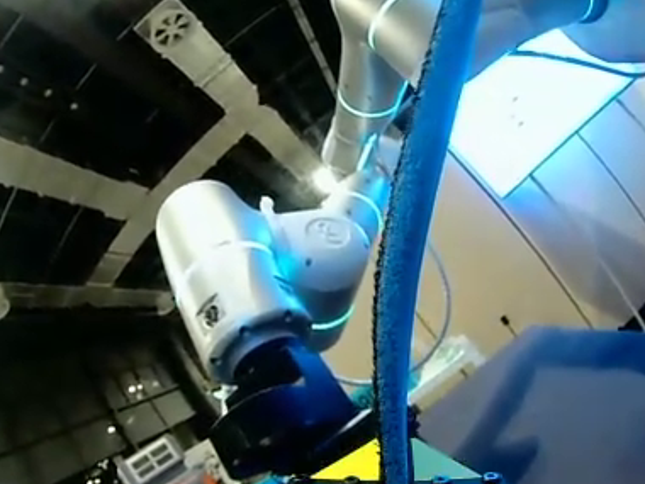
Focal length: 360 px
Depth estimate for the insole at [401, 313], please. In centimetres, please. Round it. Number only.
7

What is the depth value of the point at [583, 308], in centimetres? Round it. Number only.
167

Please tell me the depth of the point at [167, 72] as seen from the camera. In centimetres, please. Round it. Number only.
396

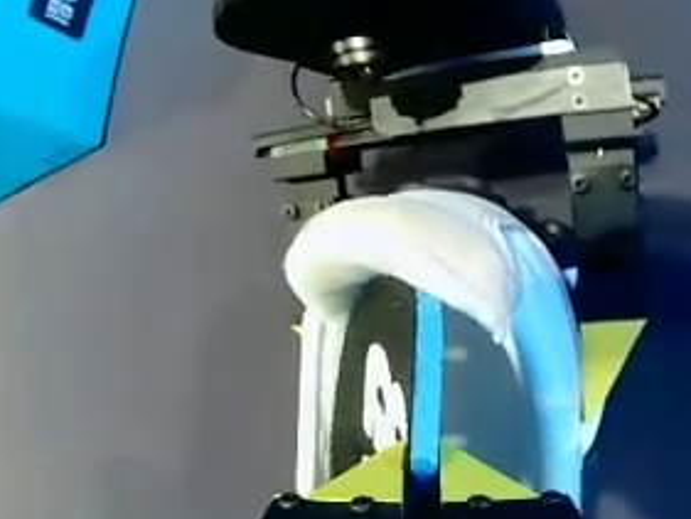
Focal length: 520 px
Depth estimate for the thin blue strip at [424, 382], please. In centimetres, please. Round it. Number only.
11

What is the depth value of the point at [146, 515], in centimetres? Round it. Number only.
30

Please tell me the depth of the point at [601, 38] as seen from the camera. In centimetres, please. Round it. Number only.
20

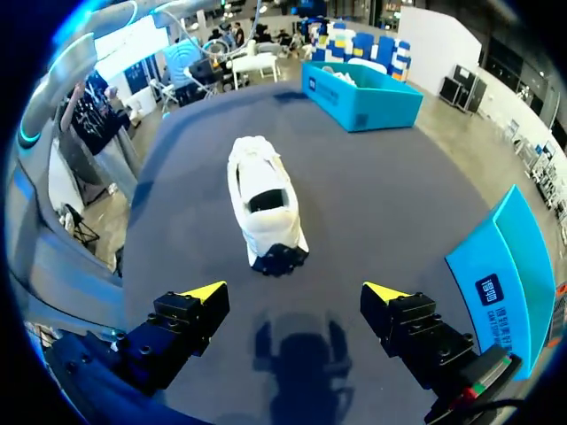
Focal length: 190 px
Depth estimate for the point at [155, 149], please. In centimetres, please. Round it. Number only.
49

What is the depth value of the point at [208, 231], in centimetres? Round it. Number only.
32

Please tell me the depth of the point at [294, 213] as seen from the camera. In centimetres, please. Round it. Number only.
22

